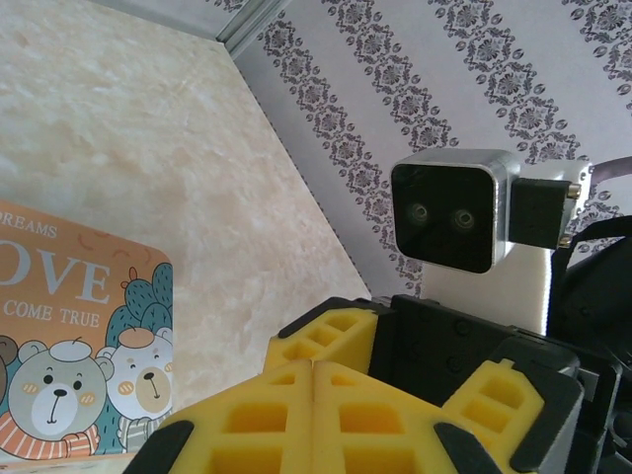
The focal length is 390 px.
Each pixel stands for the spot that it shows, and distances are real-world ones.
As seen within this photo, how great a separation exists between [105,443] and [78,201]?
211 millimetres

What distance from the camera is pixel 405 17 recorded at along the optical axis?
61.0 cm

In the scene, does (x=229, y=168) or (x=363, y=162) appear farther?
(x=363, y=162)

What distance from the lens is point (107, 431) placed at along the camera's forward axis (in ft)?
0.646

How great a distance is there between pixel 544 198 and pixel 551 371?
54 mm

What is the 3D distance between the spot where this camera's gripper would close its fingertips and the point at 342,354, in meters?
0.046

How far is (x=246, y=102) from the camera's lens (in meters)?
0.647

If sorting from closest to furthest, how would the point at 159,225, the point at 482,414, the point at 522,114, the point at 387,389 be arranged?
the point at 387,389
the point at 482,414
the point at 159,225
the point at 522,114

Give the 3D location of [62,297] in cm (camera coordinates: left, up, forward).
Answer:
(13.5, -3.1, 21.0)

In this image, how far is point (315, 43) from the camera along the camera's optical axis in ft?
2.235

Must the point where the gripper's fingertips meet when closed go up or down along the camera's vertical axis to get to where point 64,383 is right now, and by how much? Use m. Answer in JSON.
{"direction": "down", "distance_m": 0.038}

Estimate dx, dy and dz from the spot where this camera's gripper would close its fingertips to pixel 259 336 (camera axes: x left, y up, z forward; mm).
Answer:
(55, -69, 323)

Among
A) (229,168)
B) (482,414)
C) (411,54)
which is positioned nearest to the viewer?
(482,414)

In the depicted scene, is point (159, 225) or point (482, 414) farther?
point (159, 225)

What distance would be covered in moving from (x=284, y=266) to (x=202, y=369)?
7.77 inches

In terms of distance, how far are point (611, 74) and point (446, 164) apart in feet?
1.831

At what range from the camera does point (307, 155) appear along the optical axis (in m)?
0.730

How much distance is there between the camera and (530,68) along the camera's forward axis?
0.554 metres

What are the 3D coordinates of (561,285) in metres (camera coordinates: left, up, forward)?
(-0.127, -0.023, 0.194)

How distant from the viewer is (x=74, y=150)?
0.347m

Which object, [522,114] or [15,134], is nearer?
[15,134]

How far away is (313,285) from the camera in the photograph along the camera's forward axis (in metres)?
0.544

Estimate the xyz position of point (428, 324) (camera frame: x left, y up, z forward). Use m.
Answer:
(-0.048, -0.034, 0.158)

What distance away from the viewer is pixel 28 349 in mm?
187

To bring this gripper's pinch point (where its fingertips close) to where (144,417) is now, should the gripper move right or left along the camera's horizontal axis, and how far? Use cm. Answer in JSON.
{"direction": "left", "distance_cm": 9.2}

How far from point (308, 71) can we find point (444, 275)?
24.55 inches

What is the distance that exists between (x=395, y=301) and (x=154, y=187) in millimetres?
316
